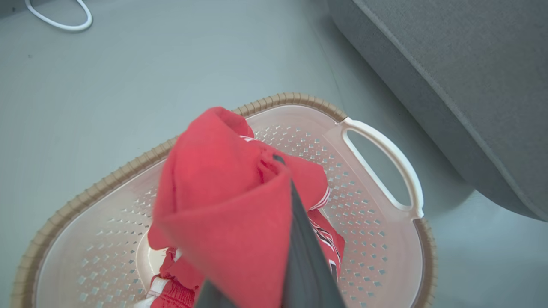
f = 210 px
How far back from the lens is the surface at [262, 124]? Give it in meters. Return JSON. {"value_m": 0.240}
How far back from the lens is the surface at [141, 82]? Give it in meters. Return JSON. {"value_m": 0.347}
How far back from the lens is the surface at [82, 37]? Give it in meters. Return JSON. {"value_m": 0.348}
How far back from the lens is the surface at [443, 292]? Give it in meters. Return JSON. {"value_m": 0.334}
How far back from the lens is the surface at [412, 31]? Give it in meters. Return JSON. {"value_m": 0.290}
